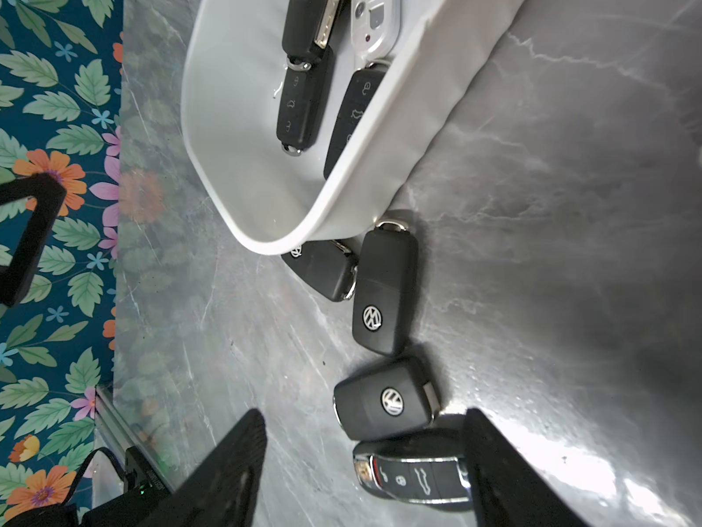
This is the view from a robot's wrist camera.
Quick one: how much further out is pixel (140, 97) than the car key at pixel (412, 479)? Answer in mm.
293 mm
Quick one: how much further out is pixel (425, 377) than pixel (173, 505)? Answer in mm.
93 mm
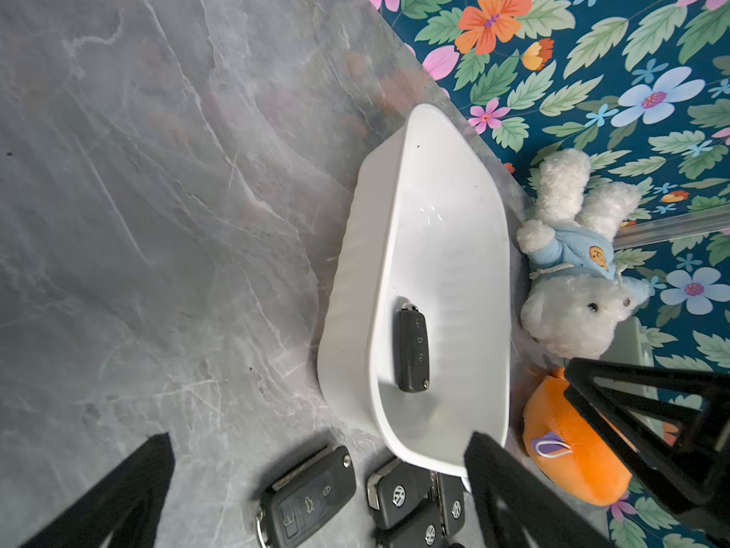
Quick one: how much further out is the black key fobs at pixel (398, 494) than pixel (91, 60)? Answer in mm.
86 mm
